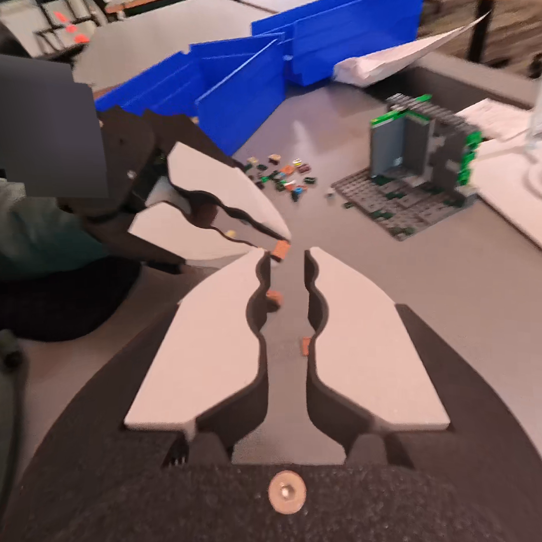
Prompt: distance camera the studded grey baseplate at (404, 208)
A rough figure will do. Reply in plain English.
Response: About 327 millimetres from the camera.

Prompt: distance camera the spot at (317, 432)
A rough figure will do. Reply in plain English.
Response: Close to 208 millimetres.

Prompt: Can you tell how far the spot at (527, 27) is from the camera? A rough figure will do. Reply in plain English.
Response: It's roughly 2490 millimetres from the lens.

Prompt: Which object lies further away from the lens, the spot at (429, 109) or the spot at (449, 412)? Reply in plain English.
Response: Probably the spot at (429, 109).

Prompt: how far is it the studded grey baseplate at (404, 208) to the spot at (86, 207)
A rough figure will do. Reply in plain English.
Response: Straight line: 288 millimetres.

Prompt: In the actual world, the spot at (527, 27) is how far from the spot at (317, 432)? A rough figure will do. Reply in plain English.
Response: I get 3767 millimetres.

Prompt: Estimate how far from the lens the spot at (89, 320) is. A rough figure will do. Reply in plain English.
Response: Roughly 313 millimetres.

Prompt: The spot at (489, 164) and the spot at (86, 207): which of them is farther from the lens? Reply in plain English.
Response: The spot at (489, 164) sits farther back.

